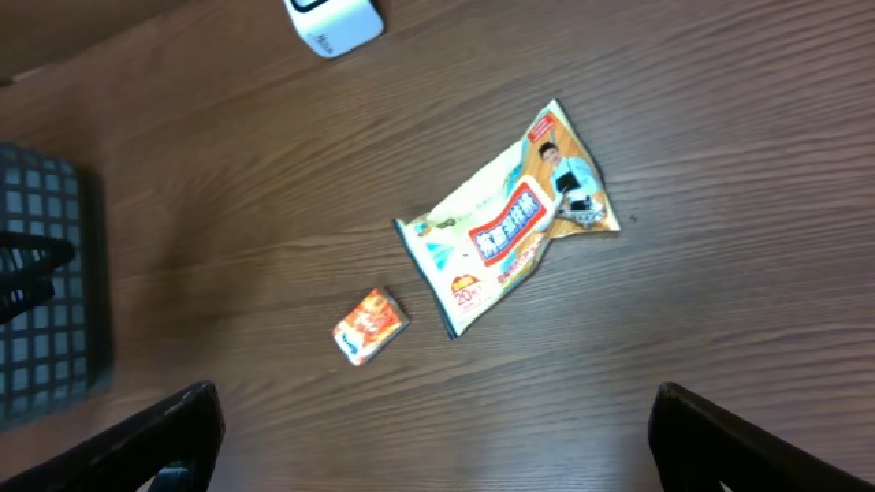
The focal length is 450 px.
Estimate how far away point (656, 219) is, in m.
0.411
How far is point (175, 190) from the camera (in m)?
0.621
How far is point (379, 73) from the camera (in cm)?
51.9
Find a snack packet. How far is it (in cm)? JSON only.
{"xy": [533, 200], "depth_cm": 40.5}
